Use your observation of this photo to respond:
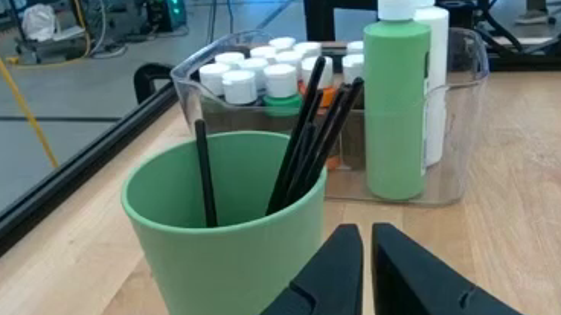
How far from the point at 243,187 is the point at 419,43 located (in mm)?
173

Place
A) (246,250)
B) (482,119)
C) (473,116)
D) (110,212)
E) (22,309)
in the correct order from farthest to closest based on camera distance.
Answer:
(482,119) → (110,212) → (473,116) → (22,309) → (246,250)

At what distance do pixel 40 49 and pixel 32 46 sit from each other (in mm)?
60

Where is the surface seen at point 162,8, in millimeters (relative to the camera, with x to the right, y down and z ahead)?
(-1088, -1387, 4654)

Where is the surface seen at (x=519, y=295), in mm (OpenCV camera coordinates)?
(147, 86, 294)

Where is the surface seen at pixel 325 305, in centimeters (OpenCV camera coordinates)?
(0.6, 2.0, 6.8)

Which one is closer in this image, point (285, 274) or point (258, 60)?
point (285, 274)

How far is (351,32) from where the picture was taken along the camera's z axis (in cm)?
116.4

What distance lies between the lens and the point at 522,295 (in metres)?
0.294

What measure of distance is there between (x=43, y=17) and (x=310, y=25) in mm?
3796

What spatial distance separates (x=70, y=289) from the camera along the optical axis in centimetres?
34.4

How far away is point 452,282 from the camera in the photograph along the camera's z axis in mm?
74

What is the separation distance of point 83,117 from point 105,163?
266.1cm

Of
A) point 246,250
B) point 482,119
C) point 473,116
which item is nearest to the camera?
point 246,250

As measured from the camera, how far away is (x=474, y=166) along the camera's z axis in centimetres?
44.0

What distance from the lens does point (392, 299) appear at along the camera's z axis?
3.30 inches

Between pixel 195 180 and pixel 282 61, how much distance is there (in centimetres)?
21.6

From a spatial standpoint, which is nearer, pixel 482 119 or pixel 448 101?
pixel 448 101

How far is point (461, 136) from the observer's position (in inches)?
14.53

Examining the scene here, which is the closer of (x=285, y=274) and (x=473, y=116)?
(x=285, y=274)

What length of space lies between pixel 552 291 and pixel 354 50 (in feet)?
0.849

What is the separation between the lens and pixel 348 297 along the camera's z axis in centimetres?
7.1

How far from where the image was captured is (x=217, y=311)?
20.1 cm
